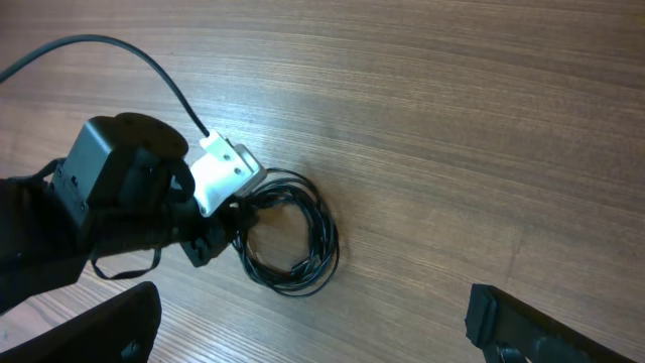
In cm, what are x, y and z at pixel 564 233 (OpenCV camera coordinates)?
(25.1, 5.4, 33.1)

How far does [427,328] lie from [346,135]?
0.797 feet

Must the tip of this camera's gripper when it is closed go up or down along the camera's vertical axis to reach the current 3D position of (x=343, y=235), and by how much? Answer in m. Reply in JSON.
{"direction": "down", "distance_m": 0.032}

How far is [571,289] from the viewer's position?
32.4 centimetres

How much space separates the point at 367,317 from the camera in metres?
0.38

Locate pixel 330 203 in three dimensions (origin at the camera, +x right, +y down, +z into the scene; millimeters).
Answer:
(14, 28, 411)

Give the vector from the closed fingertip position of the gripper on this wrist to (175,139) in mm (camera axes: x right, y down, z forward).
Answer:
(-117, -69, 173)

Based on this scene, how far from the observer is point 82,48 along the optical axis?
1.932 feet

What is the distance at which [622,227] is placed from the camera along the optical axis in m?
0.32

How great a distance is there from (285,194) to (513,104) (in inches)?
11.25

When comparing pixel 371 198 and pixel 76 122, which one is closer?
pixel 371 198

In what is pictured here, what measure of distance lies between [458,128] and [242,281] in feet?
1.09

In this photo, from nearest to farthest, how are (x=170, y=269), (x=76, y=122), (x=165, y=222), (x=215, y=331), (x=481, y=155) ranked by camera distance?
(x=165, y=222) < (x=481, y=155) < (x=215, y=331) < (x=170, y=269) < (x=76, y=122)

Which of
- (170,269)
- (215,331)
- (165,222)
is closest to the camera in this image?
(165,222)

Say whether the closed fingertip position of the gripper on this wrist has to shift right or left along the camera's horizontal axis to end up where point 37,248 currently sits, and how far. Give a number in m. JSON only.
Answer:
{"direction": "left", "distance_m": 0.182}

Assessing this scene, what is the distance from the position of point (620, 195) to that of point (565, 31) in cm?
18.1

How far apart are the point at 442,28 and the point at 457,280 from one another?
0.968 feet

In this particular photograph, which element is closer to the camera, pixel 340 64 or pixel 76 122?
pixel 340 64

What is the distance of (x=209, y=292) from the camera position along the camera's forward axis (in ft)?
1.48

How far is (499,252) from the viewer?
13.67 inches

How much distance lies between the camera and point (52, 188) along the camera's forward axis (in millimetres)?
243

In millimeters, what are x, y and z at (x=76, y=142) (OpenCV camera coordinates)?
(-171, -27, 228)

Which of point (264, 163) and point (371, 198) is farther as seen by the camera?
point (264, 163)

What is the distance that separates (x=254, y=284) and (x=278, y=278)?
0.125ft

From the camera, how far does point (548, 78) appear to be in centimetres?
35.1

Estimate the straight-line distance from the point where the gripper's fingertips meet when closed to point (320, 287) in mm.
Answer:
322

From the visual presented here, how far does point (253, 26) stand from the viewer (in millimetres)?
477
